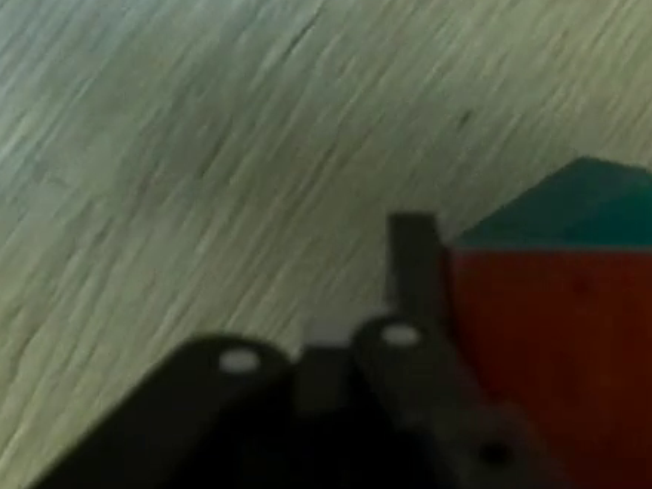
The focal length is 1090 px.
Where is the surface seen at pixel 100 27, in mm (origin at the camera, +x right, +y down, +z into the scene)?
(-53, -51, 256)

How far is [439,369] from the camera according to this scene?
0.123 meters

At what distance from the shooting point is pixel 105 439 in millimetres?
111

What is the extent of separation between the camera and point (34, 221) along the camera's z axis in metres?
0.260

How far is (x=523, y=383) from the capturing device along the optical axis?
147mm

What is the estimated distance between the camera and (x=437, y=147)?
265 millimetres

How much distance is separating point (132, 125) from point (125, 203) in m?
0.019

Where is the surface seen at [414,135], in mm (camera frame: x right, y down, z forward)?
(22, -27, 264)

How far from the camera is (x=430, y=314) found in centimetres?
13.8

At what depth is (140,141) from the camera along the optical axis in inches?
10.21

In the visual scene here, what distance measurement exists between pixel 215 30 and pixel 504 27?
70 mm

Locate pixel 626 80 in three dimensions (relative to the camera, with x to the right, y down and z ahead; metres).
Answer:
(0.074, -0.041, 0.267)

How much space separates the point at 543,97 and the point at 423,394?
0.163 m

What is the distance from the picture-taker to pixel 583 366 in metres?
0.147

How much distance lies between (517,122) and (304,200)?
5.6cm

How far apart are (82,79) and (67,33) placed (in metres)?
0.011

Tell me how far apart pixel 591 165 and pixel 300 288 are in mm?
76

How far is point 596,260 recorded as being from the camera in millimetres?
154
